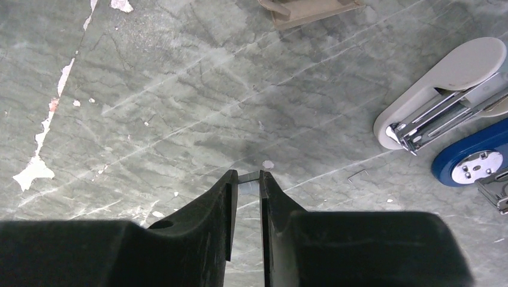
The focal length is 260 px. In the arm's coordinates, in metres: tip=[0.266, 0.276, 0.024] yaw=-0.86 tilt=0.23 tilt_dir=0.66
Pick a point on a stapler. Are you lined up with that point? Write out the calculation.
Stapler: at (459, 92)
Going straight down, the gripper lands at: (249, 157)
Gap right in the image ≈ 0.098 m
Gap up in the image ≈ 0.051 m
Image right, in the arm's axes = (cos(yaw), sin(yaw)) = (cos(-0.86), sin(-0.86)) = (0.652, -0.758)
Image up, in the arm's axes = (-sin(yaw), cos(yaw)) = (0.758, 0.652)
Move = gap right × image right + gap up × image up = 0.098 × (0.652, -0.758) + 0.051 × (0.758, 0.652) = (0.103, -0.041) m
Goal = tip + move = (0.266, 0.276) + (0.103, -0.041) = (0.369, 0.235) m
Distance to move = √(0.103² + (-0.041)²) = 0.111 m
Lined up (within 0.02 m)? 0.111 ≥ 0.02, so no
